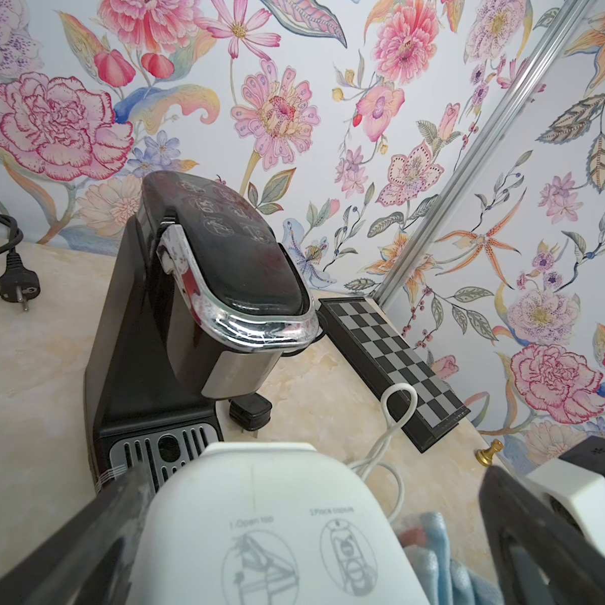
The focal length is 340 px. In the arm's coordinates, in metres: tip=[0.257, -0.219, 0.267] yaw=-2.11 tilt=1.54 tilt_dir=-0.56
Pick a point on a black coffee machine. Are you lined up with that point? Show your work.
Black coffee machine: at (203, 293)
Where the gripper would land if lowered vertically: below the picture
Gap right in the picture ~ -0.056 m
Gap up in the picture ~ 0.112 m
Picture right, in the arm's axes = (cos(yaw), sin(yaw)) = (cos(-2.11), sin(-2.11)) = (-0.513, -0.858)
Picture up, in the arm's axes = (-sin(yaw), cos(yaw)) = (0.858, -0.513)
Move = gap right * picture right + gap up * picture up = -0.056 * (-0.513, -0.858) + 0.112 * (0.858, -0.513) = (0.125, -0.009) m
Target = tip + move = (0.257, -0.219) + (0.125, -0.009) = (0.382, -0.228) m
Length of the move = sqrt(0.125**2 + (-0.009)**2) = 0.125 m
Lined up (within 0.02 m)? 0.125 >= 0.02, so no
